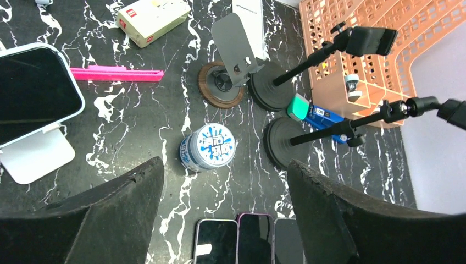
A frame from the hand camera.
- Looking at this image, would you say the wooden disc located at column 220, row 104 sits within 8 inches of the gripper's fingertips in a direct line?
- No.
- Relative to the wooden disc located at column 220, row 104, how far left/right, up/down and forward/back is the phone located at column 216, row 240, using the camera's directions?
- Left: 0.2 inches, down: 8.7 inches and back: 2.5 inches.
